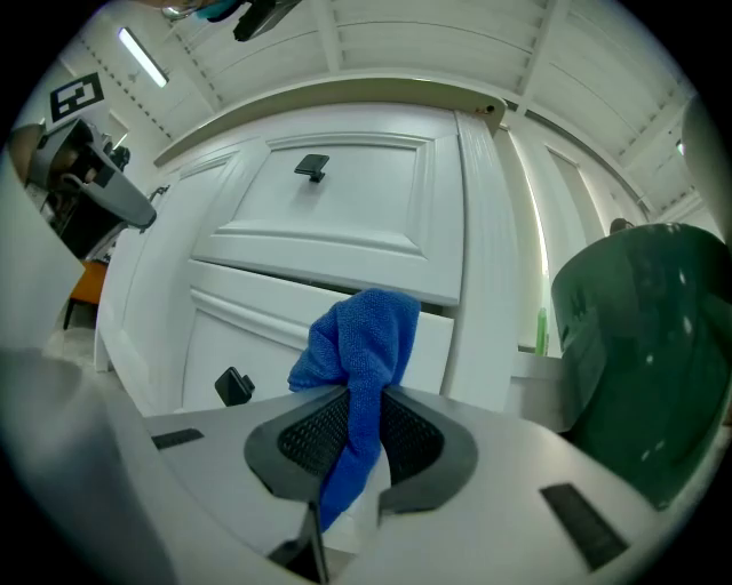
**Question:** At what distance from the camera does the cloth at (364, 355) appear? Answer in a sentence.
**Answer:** Relative to the camera, the cloth at (364, 355) sits at a depth of 3.9 inches.

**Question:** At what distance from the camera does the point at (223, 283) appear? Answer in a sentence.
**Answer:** Relative to the camera, the point at (223, 283) sits at a depth of 5.5 inches.

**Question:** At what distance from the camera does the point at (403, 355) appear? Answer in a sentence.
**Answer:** Relative to the camera, the point at (403, 355) sits at a depth of 4.2 inches.

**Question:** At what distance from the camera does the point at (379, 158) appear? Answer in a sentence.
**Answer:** Relative to the camera, the point at (379, 158) sits at a depth of 6.3 inches.

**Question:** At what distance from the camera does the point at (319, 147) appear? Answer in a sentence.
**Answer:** Relative to the camera, the point at (319, 147) sits at a depth of 6.8 inches.

